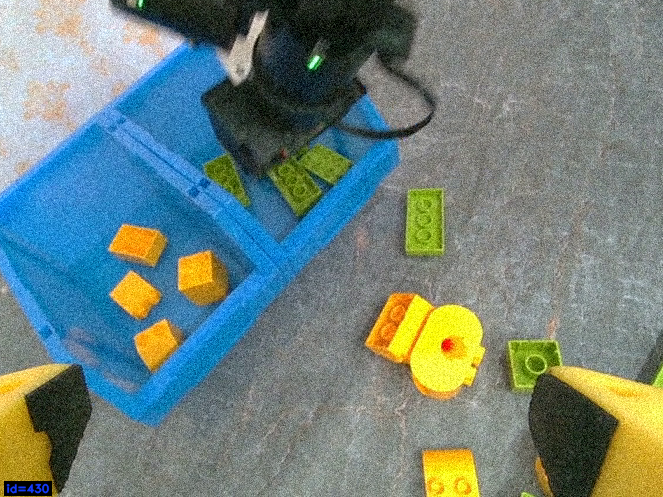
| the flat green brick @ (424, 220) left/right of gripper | right |
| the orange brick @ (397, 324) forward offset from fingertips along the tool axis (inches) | 8.3 |
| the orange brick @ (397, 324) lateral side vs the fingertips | right |
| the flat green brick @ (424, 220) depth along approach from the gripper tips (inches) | 11.7 |
